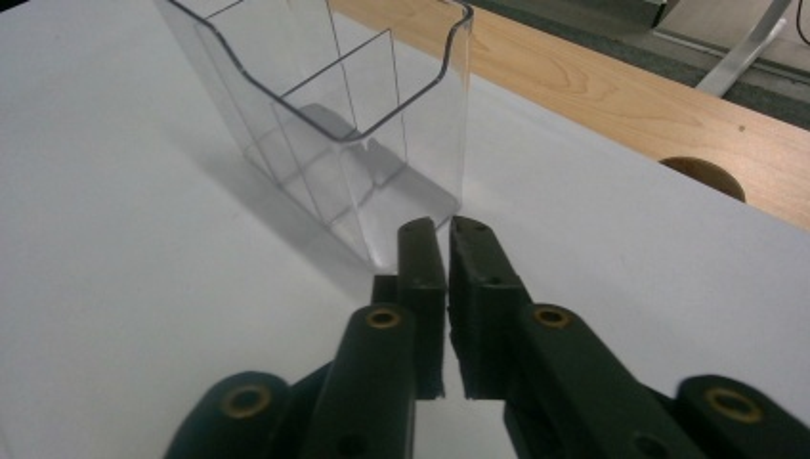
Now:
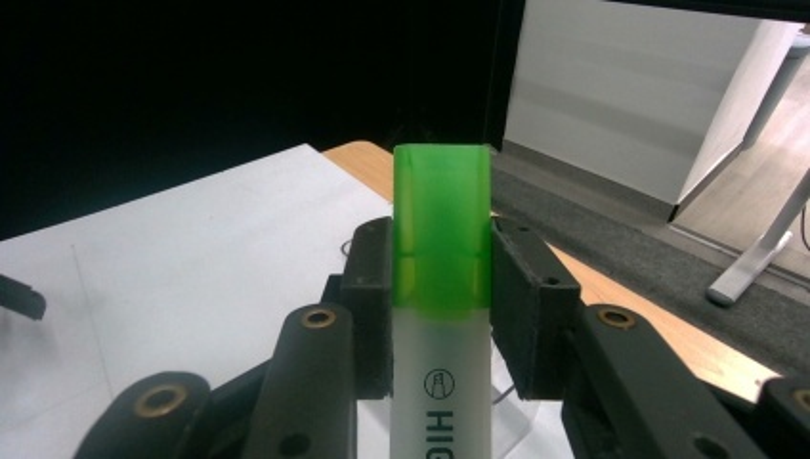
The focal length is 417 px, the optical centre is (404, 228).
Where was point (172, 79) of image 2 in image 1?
out of view
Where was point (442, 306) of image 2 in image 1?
out of view
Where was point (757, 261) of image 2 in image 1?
[744, 56]
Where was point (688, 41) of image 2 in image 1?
out of view
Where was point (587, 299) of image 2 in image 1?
[539, 68]
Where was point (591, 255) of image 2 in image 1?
hidden
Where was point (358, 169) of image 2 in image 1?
out of view
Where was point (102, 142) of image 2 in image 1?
out of view
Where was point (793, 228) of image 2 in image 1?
[788, 14]
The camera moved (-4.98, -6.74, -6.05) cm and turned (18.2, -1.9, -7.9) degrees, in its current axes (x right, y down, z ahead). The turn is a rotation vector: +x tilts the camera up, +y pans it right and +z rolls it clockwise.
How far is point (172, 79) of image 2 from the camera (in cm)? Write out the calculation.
In image 1: out of view, so can't triangulate
Estimated depth ≈ 80.5 cm
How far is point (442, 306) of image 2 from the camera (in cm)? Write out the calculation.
In image 1: out of view, so can't triangulate
Estimated depth ≈ 9.3 cm
